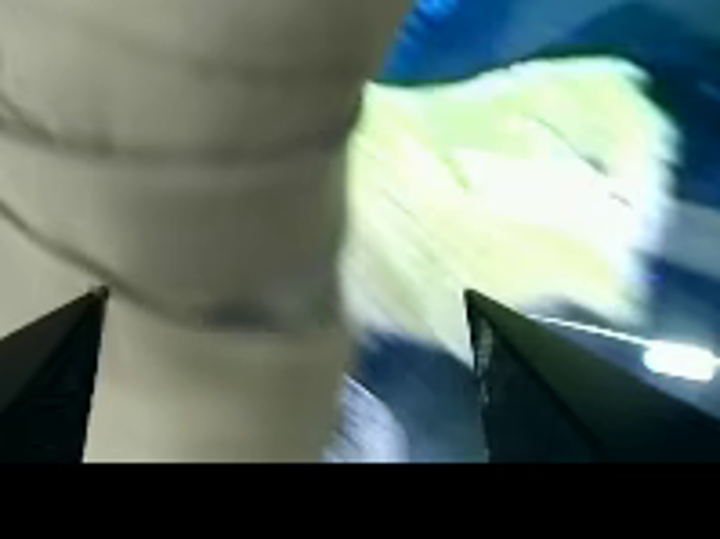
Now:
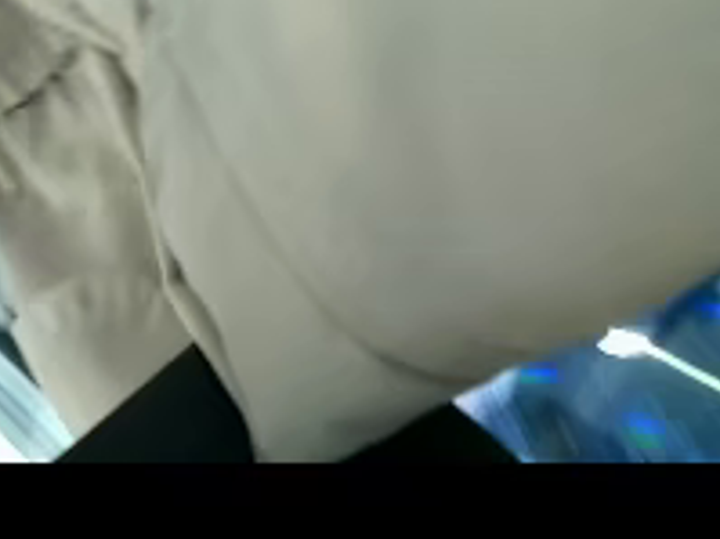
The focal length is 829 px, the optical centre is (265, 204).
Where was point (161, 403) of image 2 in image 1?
on the gripper
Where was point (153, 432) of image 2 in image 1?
on the gripper
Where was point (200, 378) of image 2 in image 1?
on the gripper
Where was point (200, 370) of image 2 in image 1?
on the gripper
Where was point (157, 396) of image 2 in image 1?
on the gripper
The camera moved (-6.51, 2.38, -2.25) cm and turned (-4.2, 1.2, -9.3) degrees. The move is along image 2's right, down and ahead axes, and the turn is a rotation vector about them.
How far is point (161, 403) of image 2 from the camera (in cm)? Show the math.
In image 1: it moves with the camera, so can't triangulate
Estimated depth ~ 11.5 cm
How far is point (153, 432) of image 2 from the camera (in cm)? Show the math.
In image 1: it moves with the camera, so can't triangulate
Estimated depth ~ 10.7 cm
